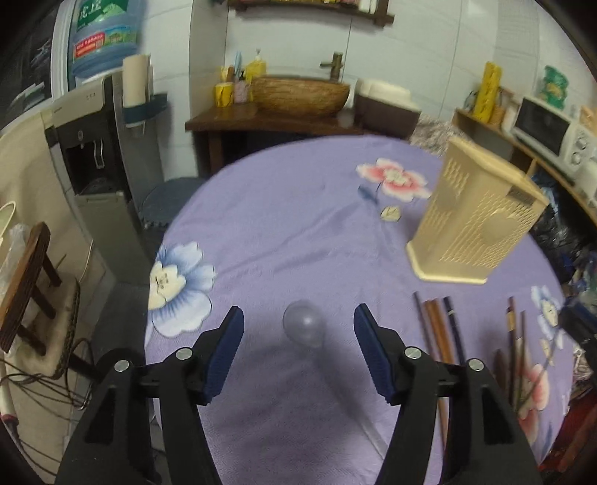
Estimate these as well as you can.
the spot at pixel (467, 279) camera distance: 24.2 cm.
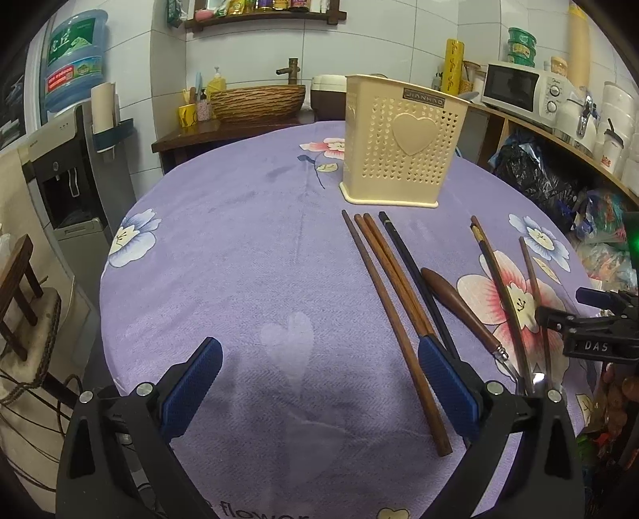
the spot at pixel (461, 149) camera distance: 109.1 cm.
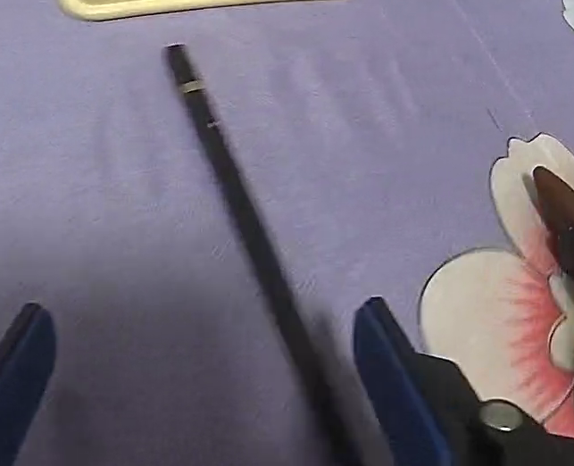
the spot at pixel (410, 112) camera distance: 19.9 cm.
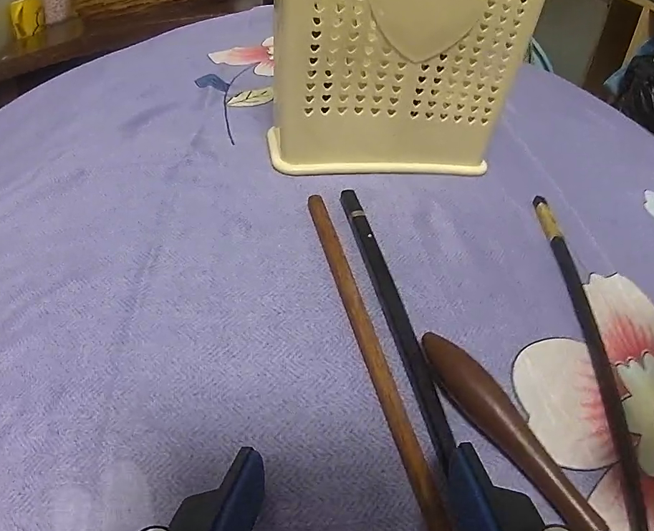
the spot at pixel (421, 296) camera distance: 17.7 cm.
